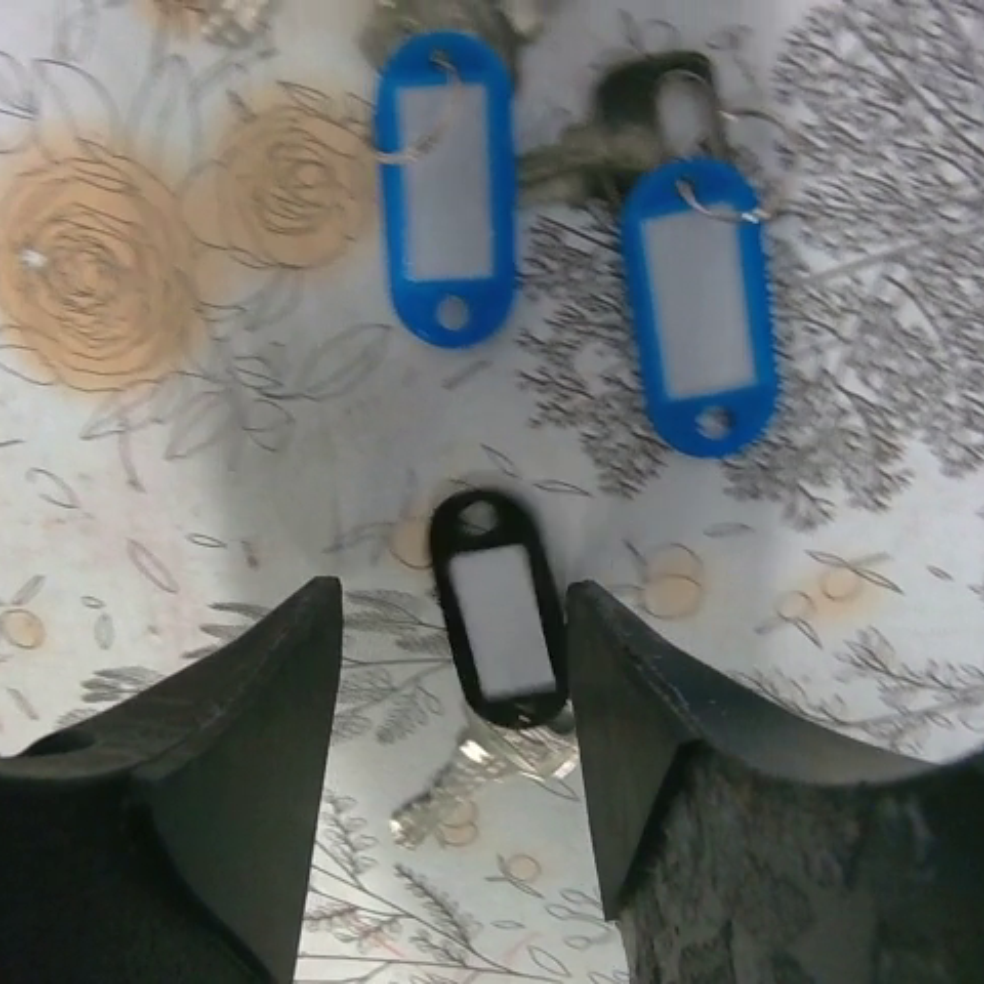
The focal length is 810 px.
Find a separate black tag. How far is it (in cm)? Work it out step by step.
Position in the image: (501, 603)
Endpoints: (445, 622), (558, 595)
Size in the image = √((558 - 445)² + (622 - 595)²) = 116 px
Actual size ≈ 2.2 cm
Depth = focal length × actual size / size in the image = 810 × 2.2 / 116 = 15.4 cm
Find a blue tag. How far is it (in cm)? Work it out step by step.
Position in the image: (452, 199)
Endpoints: (382, 193), (515, 186)
Size in the image = √((515 - 382)² + (193 - 186)²) = 133 px
Actual size ≈ 2.2 cm
Depth = focal length × actual size / size in the image = 810 × 2.2 / 133 = 13.4 cm
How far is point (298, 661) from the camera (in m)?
0.109
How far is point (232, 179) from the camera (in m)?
0.136
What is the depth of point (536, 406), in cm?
14.1
